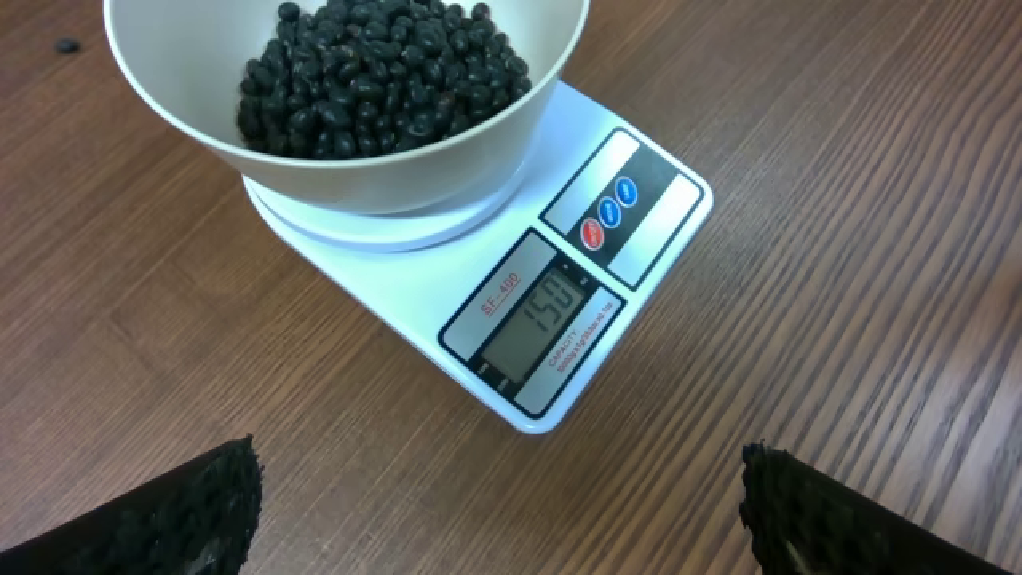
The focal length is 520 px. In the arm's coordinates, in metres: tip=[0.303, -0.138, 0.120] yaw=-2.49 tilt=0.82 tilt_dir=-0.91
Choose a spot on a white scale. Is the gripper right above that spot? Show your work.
White scale: pixel (508, 277)
Going straight down, the gripper lands at: (510, 481)
Gap right in the picture ~ -0.002 m
Gap up in the picture ~ 0.085 m
Picture right, in the arm's axes = (cos(yaw), sin(yaw)) = (cos(-2.49), sin(-2.49)) = (-0.795, -0.606)
Picture up, in the arm's axes = (-sin(yaw), cos(yaw)) = (0.606, -0.795)
Move = gap right * picture right + gap up * picture up = -0.002 * (-0.795, -0.606) + 0.085 * (0.606, -0.795) = (0.053, -0.066) m
New position = tip + move = (0.303, -0.138) + (0.053, -0.066) = (0.356, -0.204) m
Length of the move = sqrt(0.053**2 + (-0.066)**2) = 0.085 m
Lined up (within 0.02 m)? 0.085 >= 0.02, so no
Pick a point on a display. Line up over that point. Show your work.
Display: pixel (530, 329)
Going straight down, the gripper lands at: (510, 481)
Gap right in the picture ~ 0.008 m
Gap up in the picture ~ 0.062 m
Picture right, in the arm's axes = (cos(yaw), sin(yaw)) = (cos(-2.49), sin(-2.49)) = (-0.795, -0.606)
Picture up, in the arm's axes = (-sin(yaw), cos(yaw)) = (0.606, -0.795)
Move = gap right * picture right + gap up * picture up = 0.008 * (-0.795, -0.606) + 0.062 * (0.606, -0.795) = (0.031, -0.054) m
New position = tip + move = (0.303, -0.138) + (0.031, -0.054) = (0.334, -0.192) m
Length of the move = sqrt(0.031**2 + (-0.054)**2) = 0.062 m
Lined up before the move (within 0.02 m)? 0.062 >= 0.02, so no
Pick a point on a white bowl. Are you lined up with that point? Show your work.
White bowl: pixel (186, 42)
Going straight down, the gripper lands at: (510, 481)
Gap right in the picture ~ -0.131 m
Gap up in the picture ~ 0.163 m
Picture right, in the arm's axes = (cos(yaw), sin(yaw)) = (cos(-2.49), sin(-2.49)) = (-0.795, -0.606)
Picture up, in the arm's axes = (-sin(yaw), cos(yaw)) = (0.606, -0.795)
Move = gap right * picture right + gap up * picture up = -0.131 * (-0.795, -0.606) + 0.163 * (0.606, -0.795) = (0.203, -0.050) m
New position = tip + move = (0.303, -0.138) + (0.203, -0.050) = (0.506, -0.188) m
Length of the move = sqrt(0.203**2 + (-0.050)**2) = 0.209 m
Lined up (within 0.02 m)? 0.209 >= 0.02, so no
